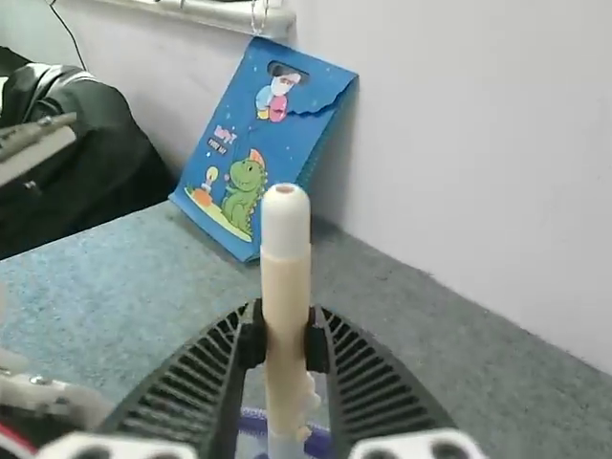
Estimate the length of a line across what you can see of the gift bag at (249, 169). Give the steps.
Real span ≈ 26.4 cm
Edges: (214, 238), (309, 56)
Apparent span = √((309 - 214)² + (238 - 56)²) = 205 px
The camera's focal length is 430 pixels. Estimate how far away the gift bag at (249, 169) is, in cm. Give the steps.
Distance from the camera = focal length × real span / apparent span = 430 × 26.4 / 205 = 55.4 cm
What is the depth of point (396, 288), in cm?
51.2
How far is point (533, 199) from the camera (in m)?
0.41
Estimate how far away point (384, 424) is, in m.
0.08
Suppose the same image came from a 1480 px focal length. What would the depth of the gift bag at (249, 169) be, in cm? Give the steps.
Distance from the camera = focal length × real span / apparent span = 1480 × 26.4 / 205 = 190.6 cm
